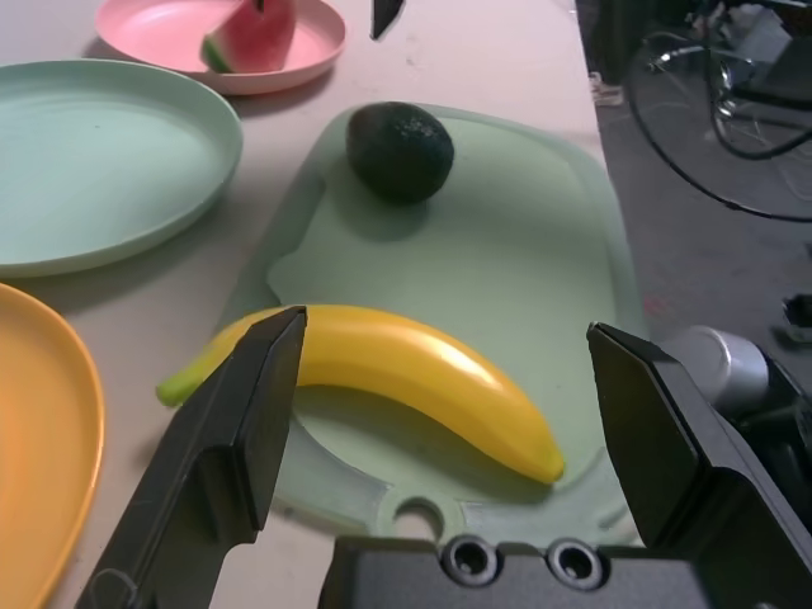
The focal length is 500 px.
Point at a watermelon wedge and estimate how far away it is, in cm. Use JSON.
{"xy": [248, 32], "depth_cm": 35.4}
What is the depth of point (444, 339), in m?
0.200
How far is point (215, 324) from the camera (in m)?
0.232
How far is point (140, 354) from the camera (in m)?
0.216
